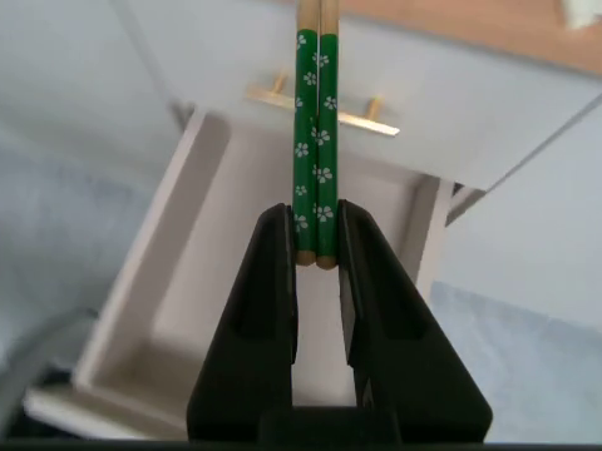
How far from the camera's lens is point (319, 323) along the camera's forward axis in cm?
61.2

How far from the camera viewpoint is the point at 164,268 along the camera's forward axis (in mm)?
570

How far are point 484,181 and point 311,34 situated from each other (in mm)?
391

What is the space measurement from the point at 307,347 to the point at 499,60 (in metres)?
0.442

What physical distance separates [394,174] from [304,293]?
0.228 metres

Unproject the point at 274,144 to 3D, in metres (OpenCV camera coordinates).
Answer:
(-0.043, -0.131, 0.663)

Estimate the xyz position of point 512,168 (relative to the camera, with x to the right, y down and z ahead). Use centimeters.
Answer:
(21.9, -5.9, 43.4)

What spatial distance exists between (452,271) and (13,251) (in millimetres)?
1021

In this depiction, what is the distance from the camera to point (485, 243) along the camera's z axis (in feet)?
2.148

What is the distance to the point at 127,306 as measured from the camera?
486mm

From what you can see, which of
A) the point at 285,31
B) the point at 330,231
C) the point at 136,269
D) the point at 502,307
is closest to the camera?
the point at 330,231

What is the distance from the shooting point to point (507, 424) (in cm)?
91.7

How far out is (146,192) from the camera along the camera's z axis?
1023mm

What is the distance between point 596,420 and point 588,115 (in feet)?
2.941

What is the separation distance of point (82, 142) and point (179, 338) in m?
0.432

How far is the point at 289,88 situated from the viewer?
40.5cm

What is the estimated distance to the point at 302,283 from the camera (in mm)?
622

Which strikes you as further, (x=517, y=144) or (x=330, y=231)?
(x=517, y=144)

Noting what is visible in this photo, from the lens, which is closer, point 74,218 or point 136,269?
point 136,269

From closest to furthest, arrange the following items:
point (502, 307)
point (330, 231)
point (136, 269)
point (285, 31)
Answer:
point (330, 231), point (285, 31), point (136, 269), point (502, 307)

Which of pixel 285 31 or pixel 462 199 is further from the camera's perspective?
pixel 462 199

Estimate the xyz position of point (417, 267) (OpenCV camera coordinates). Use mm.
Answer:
(145, 52, 523)

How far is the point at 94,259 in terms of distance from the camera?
38.29 inches
